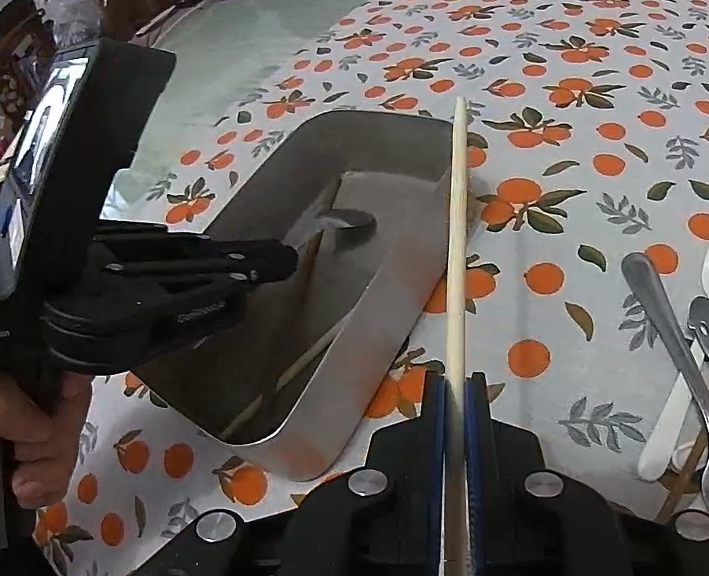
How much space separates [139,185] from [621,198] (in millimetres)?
447

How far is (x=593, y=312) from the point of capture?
222 mm

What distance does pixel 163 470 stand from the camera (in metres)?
0.252

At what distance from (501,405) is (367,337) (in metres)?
0.069

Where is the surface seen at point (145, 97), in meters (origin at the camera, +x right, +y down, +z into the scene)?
(-0.069, -0.058, 0.136)

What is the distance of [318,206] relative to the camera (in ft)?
1.102

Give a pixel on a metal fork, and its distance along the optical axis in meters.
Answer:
[693,361], 0.179 meters

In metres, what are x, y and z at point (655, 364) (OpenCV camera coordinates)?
(0.140, 0.038, 0.195)

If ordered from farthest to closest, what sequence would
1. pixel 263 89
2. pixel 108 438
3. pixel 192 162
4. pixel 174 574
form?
pixel 263 89, pixel 192 162, pixel 108 438, pixel 174 574

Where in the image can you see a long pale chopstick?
(458, 243)

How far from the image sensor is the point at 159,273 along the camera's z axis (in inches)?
6.97

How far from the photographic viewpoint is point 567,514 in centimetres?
6.8

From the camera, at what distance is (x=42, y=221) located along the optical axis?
0.408ft

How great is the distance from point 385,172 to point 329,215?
0.050 meters

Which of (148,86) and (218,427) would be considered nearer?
(148,86)

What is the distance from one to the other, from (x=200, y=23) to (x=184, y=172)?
56.8 cm

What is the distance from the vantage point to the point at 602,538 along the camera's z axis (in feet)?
0.198

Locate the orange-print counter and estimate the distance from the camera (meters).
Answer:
(614, 93), 0.319 meters

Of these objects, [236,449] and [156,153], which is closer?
[236,449]

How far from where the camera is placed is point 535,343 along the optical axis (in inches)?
8.84
